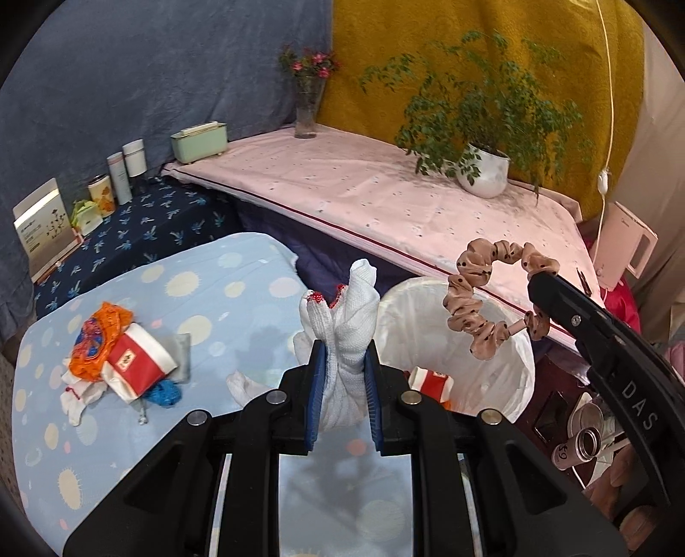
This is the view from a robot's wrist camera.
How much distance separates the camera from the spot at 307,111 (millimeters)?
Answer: Close to 956 mm.
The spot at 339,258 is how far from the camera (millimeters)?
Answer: Its depth is about 742 mm.
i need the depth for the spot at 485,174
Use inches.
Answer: Maybe 23.8 in.
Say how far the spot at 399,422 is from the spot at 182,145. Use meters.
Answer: 0.951 m or so.
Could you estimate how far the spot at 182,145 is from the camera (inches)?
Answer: Roughly 26.5 in from the viewpoint.
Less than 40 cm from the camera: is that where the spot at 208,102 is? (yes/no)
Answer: No
